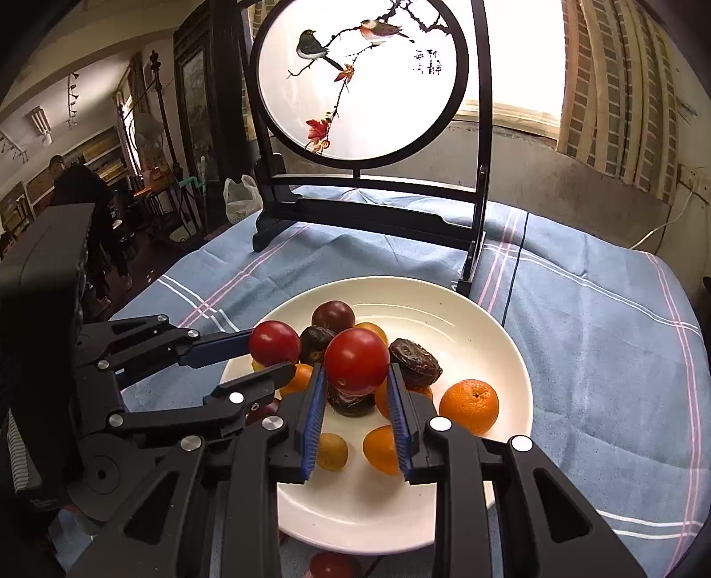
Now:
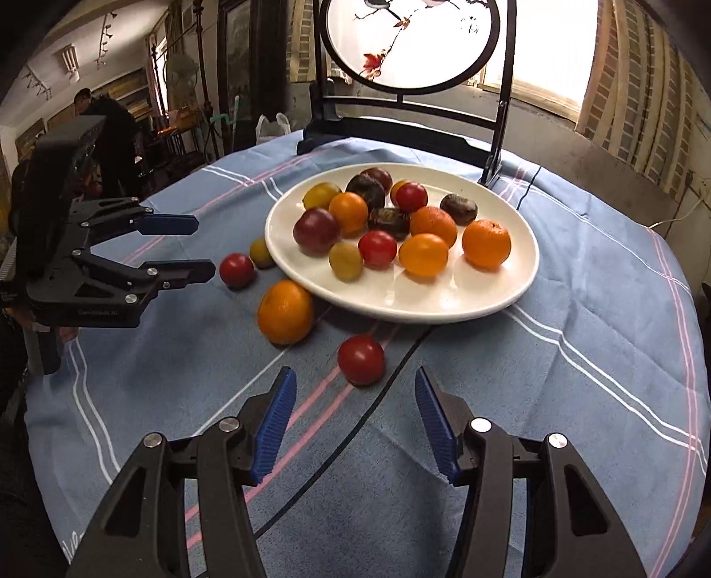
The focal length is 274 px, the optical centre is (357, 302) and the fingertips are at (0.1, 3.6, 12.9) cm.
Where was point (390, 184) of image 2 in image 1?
[351, 324]
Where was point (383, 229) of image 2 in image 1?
[345, 409]
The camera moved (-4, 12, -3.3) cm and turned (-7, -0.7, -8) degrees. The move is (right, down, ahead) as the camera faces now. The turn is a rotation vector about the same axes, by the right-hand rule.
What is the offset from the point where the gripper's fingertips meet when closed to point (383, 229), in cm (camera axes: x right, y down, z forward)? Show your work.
Same point in image 1: (345, 409)
Lens distortion: small
With the camera's turn undone = (345, 409) rotated by (7, 0.7, 8) degrees = (337, 370)
Parallax in y = 370 - 229 = 141 px
Pixels from centre = 370 - 302 = 68 px
Depth = (focal length * move down - pixels from centre * move ahead) / parallax = (274 * 12 - 68 * (-3.3)) / 141 = (3288 - (-224.4)) / 141 = 3512.4 / 141 = 24.9 cm
Right of the camera: about 2.4 cm
Down from the camera: about -6.8 cm
From the fingertips = (right, down, depth) - fingertips = (2.4, -6.8, 24.9) - (0.1, 3.6, 12.9) = (2.3, -10.4, 12.0) cm
Would the fingertips close on that exact spot? no
